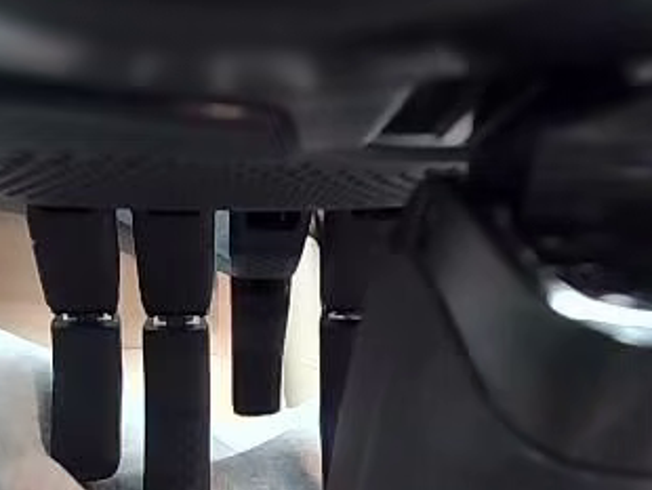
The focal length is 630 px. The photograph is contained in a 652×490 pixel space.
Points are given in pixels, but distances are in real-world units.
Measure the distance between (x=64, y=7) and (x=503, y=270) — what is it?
0.125ft

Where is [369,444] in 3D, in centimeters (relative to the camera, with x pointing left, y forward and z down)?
(-0.4, 6.0, 1.9)

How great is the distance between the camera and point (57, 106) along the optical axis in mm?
54

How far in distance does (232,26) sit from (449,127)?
0.070 feet

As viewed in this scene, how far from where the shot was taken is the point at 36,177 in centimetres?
7.2

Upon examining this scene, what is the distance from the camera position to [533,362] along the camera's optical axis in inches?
1.92

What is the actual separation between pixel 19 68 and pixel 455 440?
47 mm

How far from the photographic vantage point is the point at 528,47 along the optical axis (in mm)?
53

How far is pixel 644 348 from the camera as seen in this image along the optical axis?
46mm

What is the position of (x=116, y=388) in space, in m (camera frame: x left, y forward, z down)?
(0.040, 0.114, 0.027)

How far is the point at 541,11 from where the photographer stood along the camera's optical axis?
5.1 cm

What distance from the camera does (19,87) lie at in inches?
2.05

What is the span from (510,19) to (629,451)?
0.032m

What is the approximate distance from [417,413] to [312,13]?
33 mm

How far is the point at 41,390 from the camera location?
0.108 metres

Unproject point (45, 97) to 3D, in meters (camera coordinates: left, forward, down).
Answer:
(0.024, 0.053, -0.013)

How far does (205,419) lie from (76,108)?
0.250 feet

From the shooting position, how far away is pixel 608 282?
0.055m
